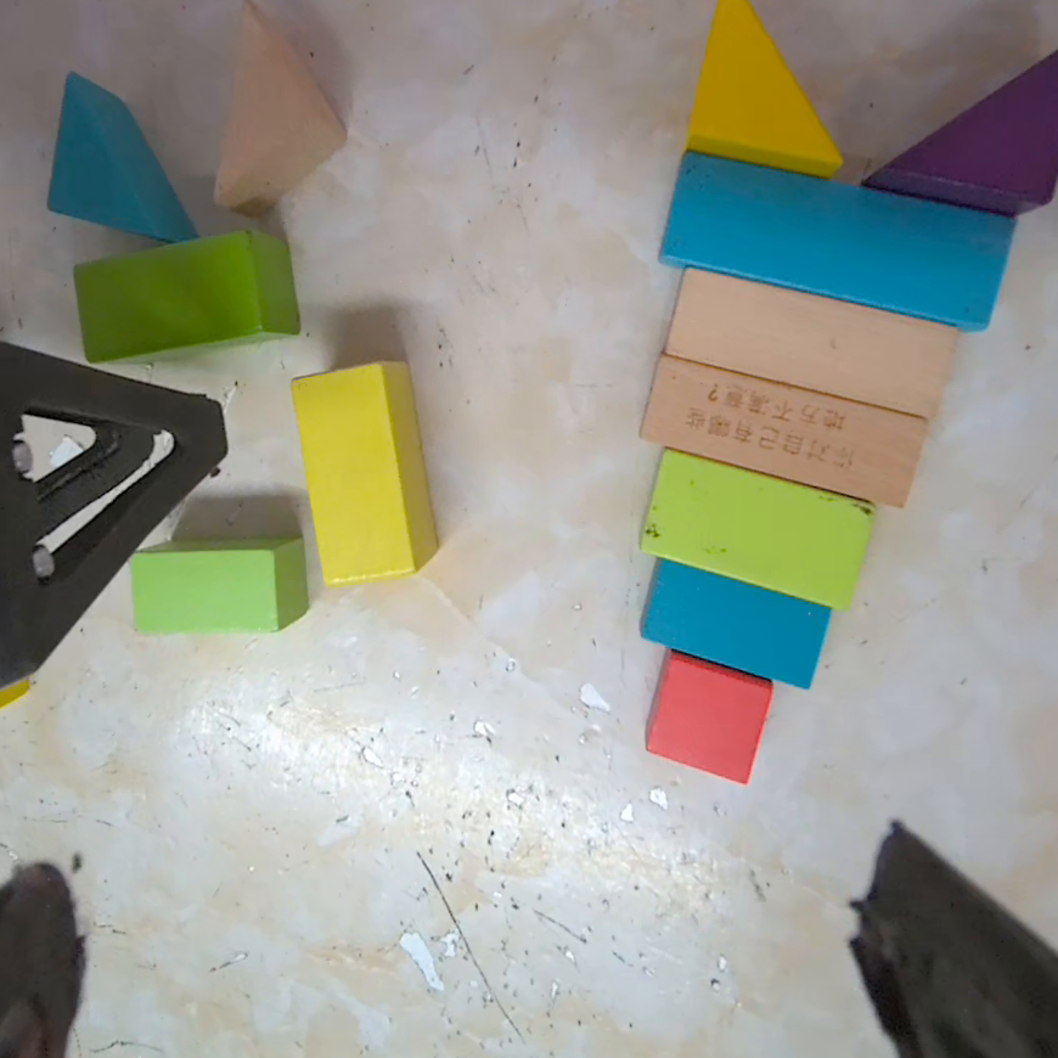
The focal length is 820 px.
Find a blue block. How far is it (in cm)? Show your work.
Location: (733, 624)
Edge pixels: (649, 599), (819, 651)
Size in the image = √((819 - 649)² + (651 - 599)²) = 178 px
Physical size ≈ 5.0 cm
Depth = focal length × physical size / size in the image = 820 × 5.0 / 178 = 23.0 cm
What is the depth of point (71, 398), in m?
0.18
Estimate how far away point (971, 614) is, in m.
0.24
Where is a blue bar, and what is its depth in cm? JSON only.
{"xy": [839, 241], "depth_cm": 22.8}
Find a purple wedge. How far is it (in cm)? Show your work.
Location: (1000, 135)
Edge pixels: (977, 102), (1046, 203)
Size in the image = √((1046 - 977)² + (203 - 102)²) = 122 px
Physical size ≈ 2.9 cm
Depth = focal length × physical size / size in the image = 820 × 2.9 / 122 = 19.5 cm
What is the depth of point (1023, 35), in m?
0.23
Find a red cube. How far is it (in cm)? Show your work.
Location: (705, 718)
Edge pixels: (655, 701), (762, 734)
Size in the image = √((762 - 655)² + (734 - 701)²) = 112 px
Physical size ≈ 3.2 cm
Depth = focal length × physical size / size in the image = 820 × 3.2 / 112 = 23.4 cm
